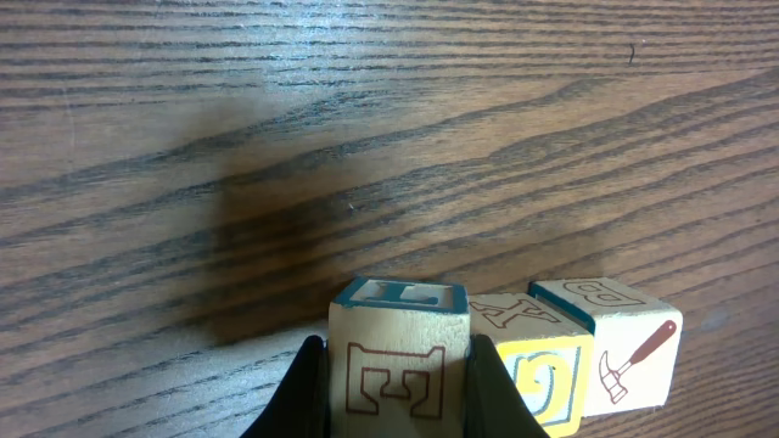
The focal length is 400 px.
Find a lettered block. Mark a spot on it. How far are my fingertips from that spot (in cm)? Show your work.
Where the fingertips would meet: pixel (386, 359), depth ≈ 9.5 cm
Lettered block: pixel (542, 342), depth ≈ 9.6 cm
Forward = object depth − fingertip depth = 9.6 − 9.5 = 0.1 cm
Right of the fingertips ≈ 3.8 cm
Down from the fingertips ≈ -0.4 cm
Straight-line distance = √(forward² + right² + down²) = √(0.1² + 3.8² + (-0.4)²) = 3.8 cm
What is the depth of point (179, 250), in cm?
9.9
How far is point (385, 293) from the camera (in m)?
0.094
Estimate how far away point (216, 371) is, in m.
0.107
